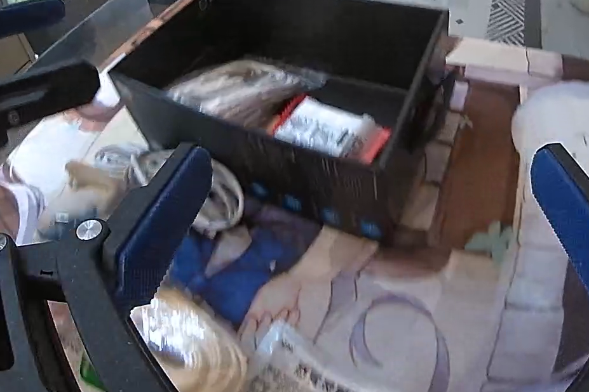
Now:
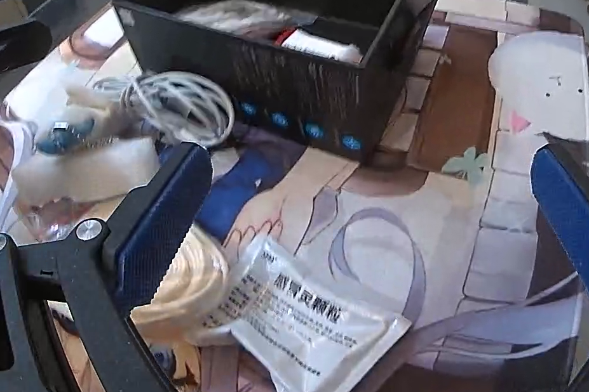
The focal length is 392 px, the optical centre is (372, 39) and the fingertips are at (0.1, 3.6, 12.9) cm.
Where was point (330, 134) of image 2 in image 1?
[346, 217]
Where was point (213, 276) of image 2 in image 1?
[231, 371]
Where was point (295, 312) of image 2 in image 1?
out of view
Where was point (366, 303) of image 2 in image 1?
[388, 390]
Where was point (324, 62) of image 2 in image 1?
[338, 160]
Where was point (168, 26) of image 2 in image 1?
[168, 108]
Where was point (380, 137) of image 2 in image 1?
[399, 214]
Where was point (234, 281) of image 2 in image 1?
[253, 372]
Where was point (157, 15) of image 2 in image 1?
[155, 95]
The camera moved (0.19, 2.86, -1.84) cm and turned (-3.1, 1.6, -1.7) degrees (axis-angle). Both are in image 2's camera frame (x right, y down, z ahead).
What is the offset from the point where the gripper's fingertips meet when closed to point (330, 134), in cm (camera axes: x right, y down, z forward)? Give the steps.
Same point in image 1: (346, 217)
Lens distortion: too large to triangulate
Estimated depth ≈ 20.0 cm
Right of the camera ≈ -2.2 cm
Down from the camera ≈ 5.0 cm
From the fingertips = (right, down, depth) - fingertips = (-2.2, 5.0, 20.0) - (0.1, 3.6, 12.9) = (-2.3, 1.4, 7.1) cm
Between the fingers? no
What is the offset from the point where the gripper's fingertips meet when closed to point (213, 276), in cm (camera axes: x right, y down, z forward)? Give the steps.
Same point in image 1: (231, 371)
Lens distortion: too large to triangulate
Estimated depth ≈ 13.4 cm
Right of the camera ≈ -6.8 cm
Down from the camera ≈ 10.1 cm
From the fingertips = (right, down, depth) - fingertips = (-6.8, 10.1, 13.4) - (0.1, 3.6, 12.9) = (-6.9, 6.5, 0.5) cm
Between the fingers? no
